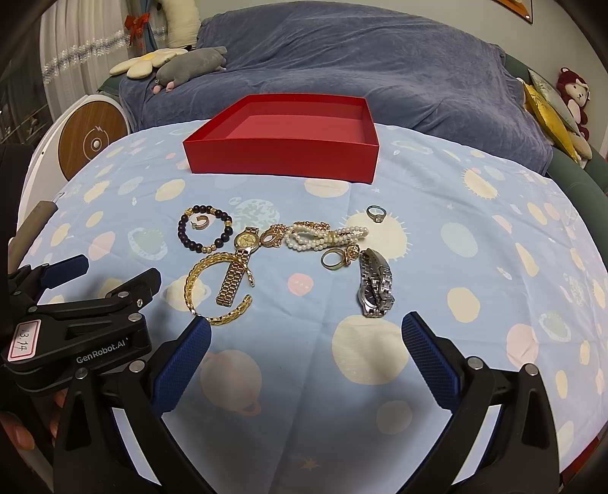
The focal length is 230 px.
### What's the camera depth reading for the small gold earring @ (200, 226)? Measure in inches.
8.5 inches

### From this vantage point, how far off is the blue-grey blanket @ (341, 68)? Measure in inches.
34.7 inches

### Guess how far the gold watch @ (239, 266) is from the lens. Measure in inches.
7.3 inches

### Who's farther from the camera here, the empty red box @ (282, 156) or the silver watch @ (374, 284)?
The empty red box

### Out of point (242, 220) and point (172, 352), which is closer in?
Point (172, 352)

